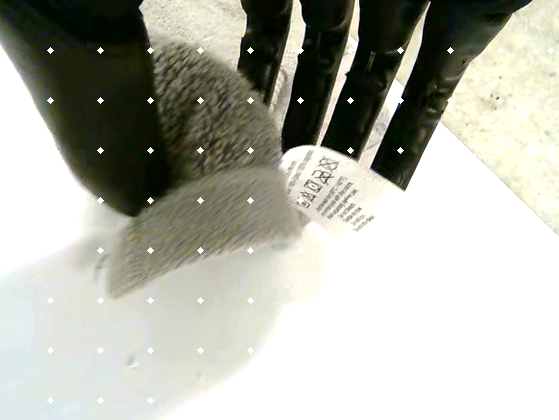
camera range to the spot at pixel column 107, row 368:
9.2 cm
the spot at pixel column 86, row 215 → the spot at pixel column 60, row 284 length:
2.6 cm
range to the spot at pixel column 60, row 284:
9.9 cm
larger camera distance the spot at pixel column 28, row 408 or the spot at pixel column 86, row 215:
The spot at pixel column 86, row 215
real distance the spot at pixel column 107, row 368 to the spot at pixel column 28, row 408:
1.7 cm
